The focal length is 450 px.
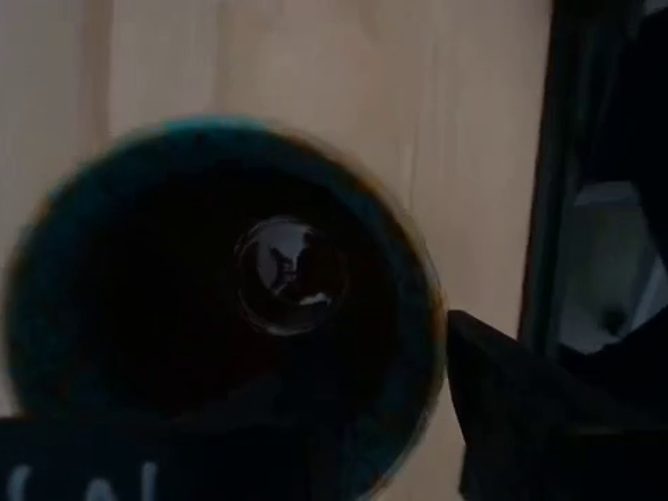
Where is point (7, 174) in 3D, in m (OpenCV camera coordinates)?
(-0.151, -0.035, 0.218)

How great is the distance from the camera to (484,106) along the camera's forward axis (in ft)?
0.683

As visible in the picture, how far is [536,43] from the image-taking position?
8.05 inches

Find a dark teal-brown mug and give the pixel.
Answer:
[215, 291]

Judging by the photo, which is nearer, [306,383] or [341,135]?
[306,383]

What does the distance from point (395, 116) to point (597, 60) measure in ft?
0.311

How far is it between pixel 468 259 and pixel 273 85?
0.123 metres

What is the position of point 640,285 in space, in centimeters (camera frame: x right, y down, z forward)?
(15.3, 1.8, 21.4)

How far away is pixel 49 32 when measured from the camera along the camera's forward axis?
0.211m

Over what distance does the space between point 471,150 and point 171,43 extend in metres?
0.147

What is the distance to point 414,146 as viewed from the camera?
0.693 feet

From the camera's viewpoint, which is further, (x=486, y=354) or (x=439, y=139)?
(x=439, y=139)

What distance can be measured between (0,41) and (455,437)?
0.936ft

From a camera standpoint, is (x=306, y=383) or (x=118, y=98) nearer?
(x=306, y=383)

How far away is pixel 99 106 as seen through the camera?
0.701 feet

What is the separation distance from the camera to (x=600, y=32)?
19.5cm

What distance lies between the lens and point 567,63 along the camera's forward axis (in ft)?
0.662

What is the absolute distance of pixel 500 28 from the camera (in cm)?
20.5
